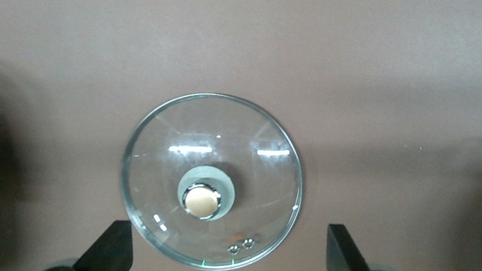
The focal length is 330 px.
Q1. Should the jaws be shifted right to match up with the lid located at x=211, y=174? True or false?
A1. false

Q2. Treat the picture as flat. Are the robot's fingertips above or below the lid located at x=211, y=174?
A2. below

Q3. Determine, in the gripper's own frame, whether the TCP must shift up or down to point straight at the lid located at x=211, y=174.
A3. down

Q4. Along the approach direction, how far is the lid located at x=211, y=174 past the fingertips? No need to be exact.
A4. roughly 23 centimetres

